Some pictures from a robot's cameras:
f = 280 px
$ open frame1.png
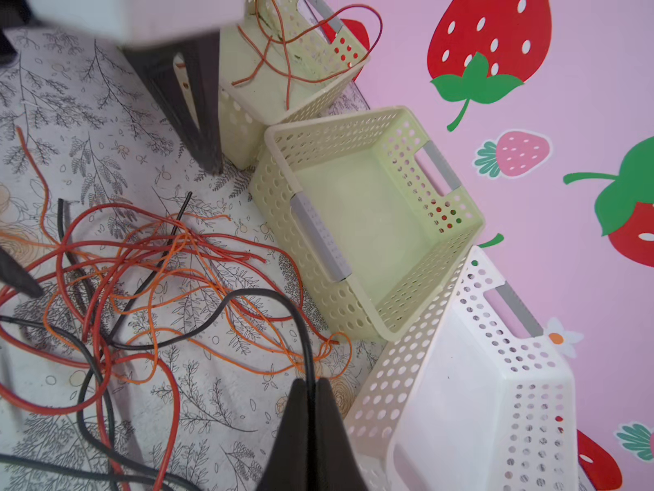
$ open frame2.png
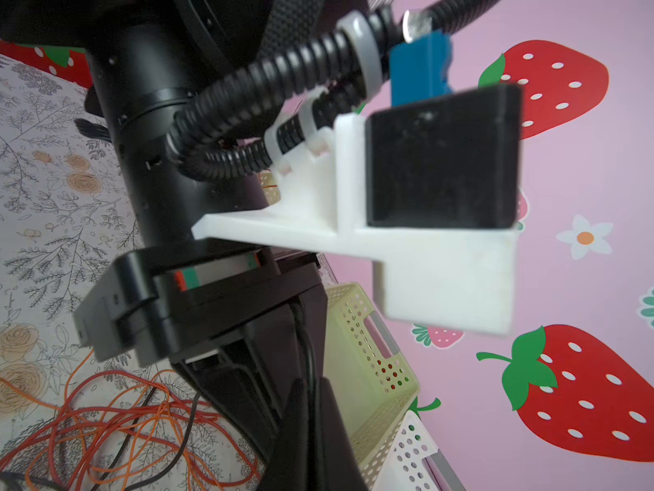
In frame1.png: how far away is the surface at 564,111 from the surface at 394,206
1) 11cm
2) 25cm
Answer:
2
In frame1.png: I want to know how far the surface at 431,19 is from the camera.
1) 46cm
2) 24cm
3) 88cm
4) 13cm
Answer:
1
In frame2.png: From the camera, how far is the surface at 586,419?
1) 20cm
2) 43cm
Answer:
2
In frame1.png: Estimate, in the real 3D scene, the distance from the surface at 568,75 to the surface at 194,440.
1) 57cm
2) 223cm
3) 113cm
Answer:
1
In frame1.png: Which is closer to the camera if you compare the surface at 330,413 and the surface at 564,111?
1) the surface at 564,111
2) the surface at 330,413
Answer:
2
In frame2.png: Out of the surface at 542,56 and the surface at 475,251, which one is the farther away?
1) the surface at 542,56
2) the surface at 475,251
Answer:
1
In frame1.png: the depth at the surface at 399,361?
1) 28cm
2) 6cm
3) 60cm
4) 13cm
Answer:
1
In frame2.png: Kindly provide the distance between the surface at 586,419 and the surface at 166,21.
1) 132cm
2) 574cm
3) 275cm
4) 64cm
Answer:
4
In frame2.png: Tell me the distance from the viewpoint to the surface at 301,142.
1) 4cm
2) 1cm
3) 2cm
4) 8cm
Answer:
4
